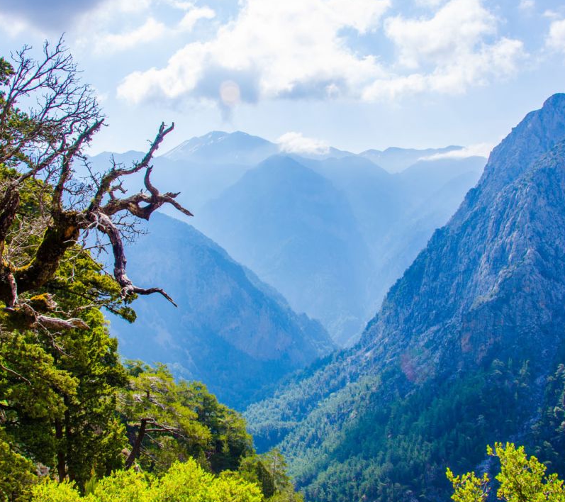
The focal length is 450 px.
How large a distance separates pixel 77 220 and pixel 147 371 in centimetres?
4540

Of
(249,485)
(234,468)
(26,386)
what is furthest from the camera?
(234,468)

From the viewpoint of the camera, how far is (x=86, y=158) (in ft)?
34.0

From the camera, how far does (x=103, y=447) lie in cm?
2229

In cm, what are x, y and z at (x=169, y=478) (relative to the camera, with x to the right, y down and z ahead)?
(-467, 937, 1817)

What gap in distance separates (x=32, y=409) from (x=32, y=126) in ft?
42.7

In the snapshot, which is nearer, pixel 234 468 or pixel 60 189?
pixel 60 189

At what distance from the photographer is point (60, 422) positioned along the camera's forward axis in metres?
20.8

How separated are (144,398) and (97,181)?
2780 centimetres

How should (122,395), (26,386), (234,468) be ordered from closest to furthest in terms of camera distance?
(26,386) < (122,395) < (234,468)

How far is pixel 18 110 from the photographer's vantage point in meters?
21.0

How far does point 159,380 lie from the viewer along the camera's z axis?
4164 centimetres

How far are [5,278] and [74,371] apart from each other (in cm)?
1450

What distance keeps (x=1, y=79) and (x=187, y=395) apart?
43738mm

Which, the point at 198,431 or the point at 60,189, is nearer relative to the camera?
the point at 60,189

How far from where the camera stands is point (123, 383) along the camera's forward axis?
26.5 metres

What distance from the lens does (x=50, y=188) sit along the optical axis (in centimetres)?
1108

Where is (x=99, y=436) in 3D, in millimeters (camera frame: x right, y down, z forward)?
(-9184, 9319, 22174)

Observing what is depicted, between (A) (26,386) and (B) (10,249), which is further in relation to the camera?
(A) (26,386)

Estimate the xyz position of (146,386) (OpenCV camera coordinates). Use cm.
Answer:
(-1138, 1136, 3699)

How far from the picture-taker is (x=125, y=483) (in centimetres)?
1695

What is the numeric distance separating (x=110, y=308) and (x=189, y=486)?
32.0 ft

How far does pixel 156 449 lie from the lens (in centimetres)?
3560
